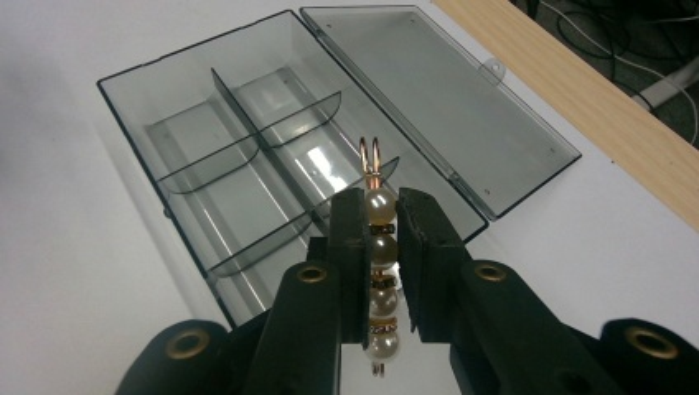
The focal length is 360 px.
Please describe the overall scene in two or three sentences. A dark gripper holds a slender piece of jewellery with pearl-like beads and gold-coloured metal between its jaws. Behind it, a transparent, grey-tinted plastic box with divided compartments lies open on a white surface. A strip of light wood and some cables are visible towards the upper right.
Say whether the open box at pixel [246, 176] is located less than 40 centimetres from the camera that shot this. True or false? True
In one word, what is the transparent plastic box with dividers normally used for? Storage
What's the depth to the hinged lid at pixel [427, 99]? 26 centimetres
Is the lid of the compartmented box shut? No, the lid is open.
